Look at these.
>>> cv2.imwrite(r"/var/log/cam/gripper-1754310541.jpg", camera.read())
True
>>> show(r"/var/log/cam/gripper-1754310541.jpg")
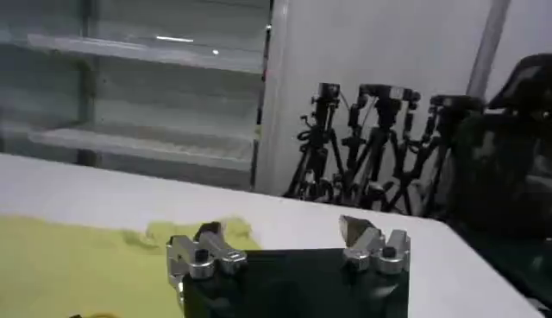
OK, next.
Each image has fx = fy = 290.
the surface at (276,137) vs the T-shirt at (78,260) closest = The T-shirt at (78,260).
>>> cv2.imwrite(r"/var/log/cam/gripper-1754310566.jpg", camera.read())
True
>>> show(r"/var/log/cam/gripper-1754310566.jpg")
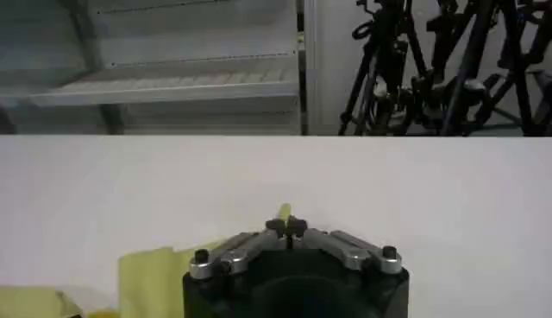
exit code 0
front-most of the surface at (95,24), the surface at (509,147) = The surface at (509,147).
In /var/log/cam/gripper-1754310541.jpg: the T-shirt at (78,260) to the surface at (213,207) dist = 225 millimeters.
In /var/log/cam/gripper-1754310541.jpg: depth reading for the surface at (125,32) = 1382 millimeters.
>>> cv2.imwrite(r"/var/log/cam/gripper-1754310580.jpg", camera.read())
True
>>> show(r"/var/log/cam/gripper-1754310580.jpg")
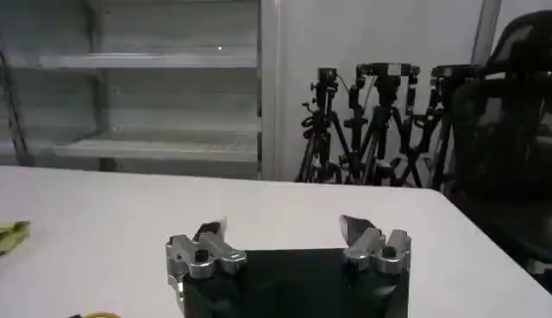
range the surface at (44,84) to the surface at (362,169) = 1398 millimeters.
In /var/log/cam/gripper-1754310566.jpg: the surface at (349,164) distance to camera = 290 millimeters.
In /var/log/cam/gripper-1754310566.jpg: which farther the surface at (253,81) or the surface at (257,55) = The surface at (257,55).
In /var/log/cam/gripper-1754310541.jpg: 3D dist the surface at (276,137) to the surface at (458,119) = 849 millimeters.
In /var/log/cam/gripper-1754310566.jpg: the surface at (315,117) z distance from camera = 1261 millimeters.
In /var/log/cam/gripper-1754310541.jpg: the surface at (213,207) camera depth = 528 millimeters.
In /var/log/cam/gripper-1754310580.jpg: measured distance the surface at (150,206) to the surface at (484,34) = 1742 millimeters.
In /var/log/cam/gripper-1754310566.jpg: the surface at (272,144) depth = 341 millimeters.
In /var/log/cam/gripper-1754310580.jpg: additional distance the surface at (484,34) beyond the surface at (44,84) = 255 millimeters.
